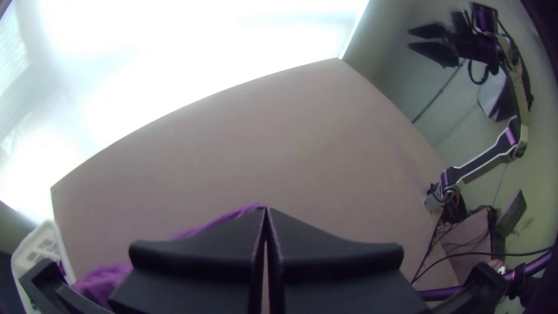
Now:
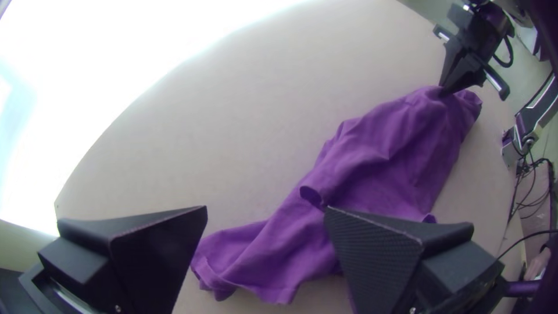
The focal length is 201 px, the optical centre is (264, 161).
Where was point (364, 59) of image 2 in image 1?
[315, 130]
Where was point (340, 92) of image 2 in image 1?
[292, 153]
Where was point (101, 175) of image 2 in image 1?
[110, 177]
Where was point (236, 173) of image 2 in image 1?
[219, 195]
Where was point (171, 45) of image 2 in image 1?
[177, 86]
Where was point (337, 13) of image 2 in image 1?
[305, 88]
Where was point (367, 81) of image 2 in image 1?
[312, 147]
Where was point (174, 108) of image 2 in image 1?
[179, 142]
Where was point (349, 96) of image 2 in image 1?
[297, 157]
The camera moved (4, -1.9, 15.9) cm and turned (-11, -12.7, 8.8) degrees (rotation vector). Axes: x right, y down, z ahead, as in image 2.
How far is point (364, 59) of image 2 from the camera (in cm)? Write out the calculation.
Match in image 1: (315, 130)
Lens distortion: too large to triangulate
Estimated depth ≈ 31.1 cm
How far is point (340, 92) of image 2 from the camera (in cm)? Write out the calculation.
Match in image 1: (292, 153)
Lens distortion: too large to triangulate
Estimated depth ≈ 28.8 cm
